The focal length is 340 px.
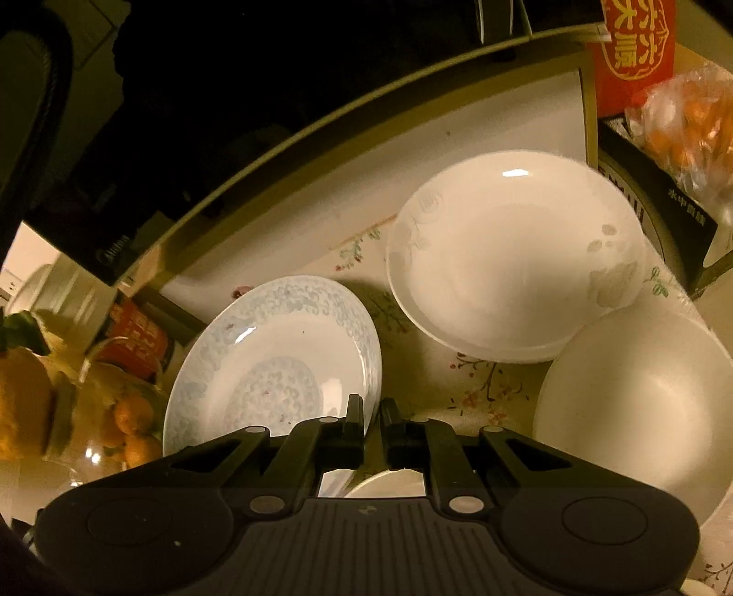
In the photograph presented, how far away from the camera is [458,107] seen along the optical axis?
232mm

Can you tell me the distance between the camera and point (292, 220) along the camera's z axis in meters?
0.297

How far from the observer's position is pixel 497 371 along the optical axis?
0.195 metres

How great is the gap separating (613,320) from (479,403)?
92mm

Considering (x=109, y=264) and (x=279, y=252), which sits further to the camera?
(x=279, y=252)

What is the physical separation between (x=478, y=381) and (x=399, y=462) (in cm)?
11.8

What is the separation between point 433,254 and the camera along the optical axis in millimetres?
257

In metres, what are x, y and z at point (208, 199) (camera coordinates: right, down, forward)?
(-0.115, -0.088, 0.214)

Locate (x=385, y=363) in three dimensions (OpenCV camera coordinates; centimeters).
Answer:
(1.2, 2.8, 23.0)

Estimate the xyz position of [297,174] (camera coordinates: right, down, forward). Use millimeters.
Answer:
(-59, -123, 261)

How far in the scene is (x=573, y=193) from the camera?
218mm

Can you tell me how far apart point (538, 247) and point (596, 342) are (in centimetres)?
10.1

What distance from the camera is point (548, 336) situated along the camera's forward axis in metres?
0.189

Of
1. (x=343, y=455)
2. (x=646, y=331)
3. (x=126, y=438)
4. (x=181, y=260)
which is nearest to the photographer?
(x=343, y=455)

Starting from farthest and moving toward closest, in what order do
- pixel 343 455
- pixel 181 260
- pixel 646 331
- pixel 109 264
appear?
pixel 181 260 > pixel 109 264 > pixel 646 331 > pixel 343 455

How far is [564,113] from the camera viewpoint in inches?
9.51

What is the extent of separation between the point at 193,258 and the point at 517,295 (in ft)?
0.963

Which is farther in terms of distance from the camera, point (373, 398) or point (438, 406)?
point (438, 406)

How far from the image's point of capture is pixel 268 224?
0.295 meters

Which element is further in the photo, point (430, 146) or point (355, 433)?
point (430, 146)

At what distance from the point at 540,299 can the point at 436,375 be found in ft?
0.282

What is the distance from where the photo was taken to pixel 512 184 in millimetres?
246

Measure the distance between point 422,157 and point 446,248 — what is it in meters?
0.087
